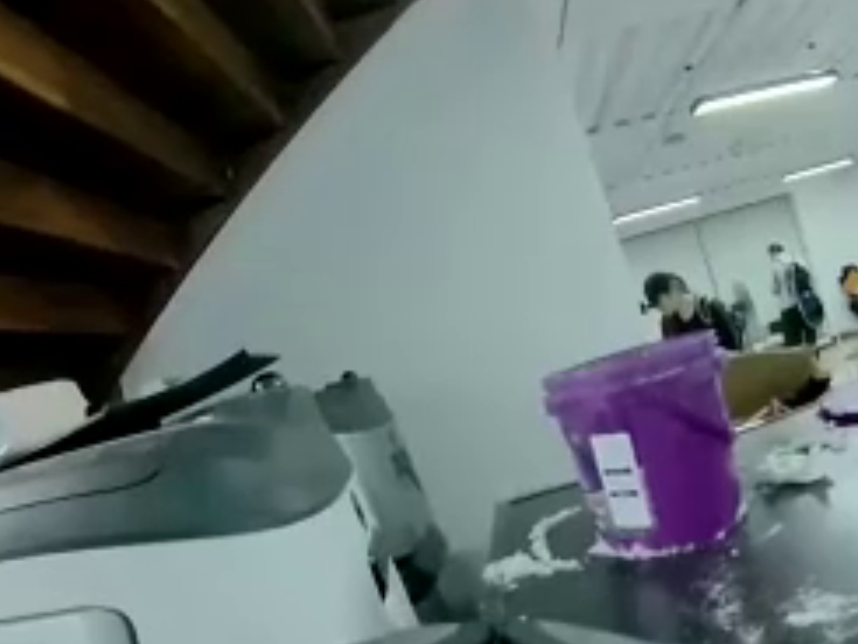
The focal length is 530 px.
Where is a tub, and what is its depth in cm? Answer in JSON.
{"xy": [642, 449], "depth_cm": 40.0}
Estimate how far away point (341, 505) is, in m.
0.526
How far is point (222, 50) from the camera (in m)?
1.110
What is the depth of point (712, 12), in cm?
251.8
